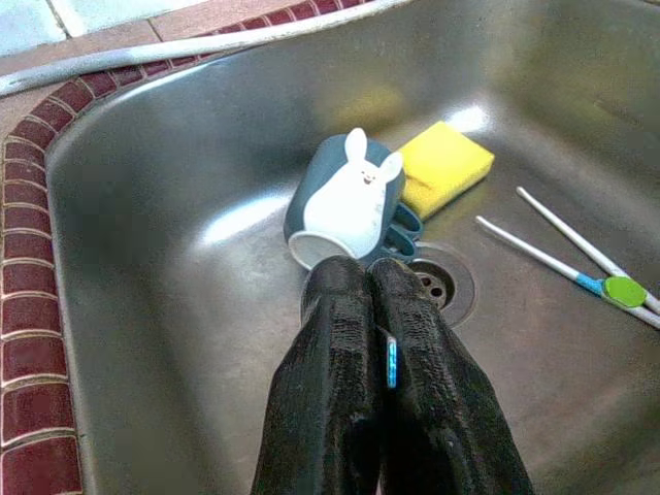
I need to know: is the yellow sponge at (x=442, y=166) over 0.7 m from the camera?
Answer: No.
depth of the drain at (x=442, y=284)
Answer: 0.327 m.
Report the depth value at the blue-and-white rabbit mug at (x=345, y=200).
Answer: 0.288 m.
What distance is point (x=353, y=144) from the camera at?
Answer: 0.312 m.
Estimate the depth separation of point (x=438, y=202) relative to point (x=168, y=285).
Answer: 0.058 m.
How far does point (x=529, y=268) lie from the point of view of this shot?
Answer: 0.322 m.
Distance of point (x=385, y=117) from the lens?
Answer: 0.382 m.
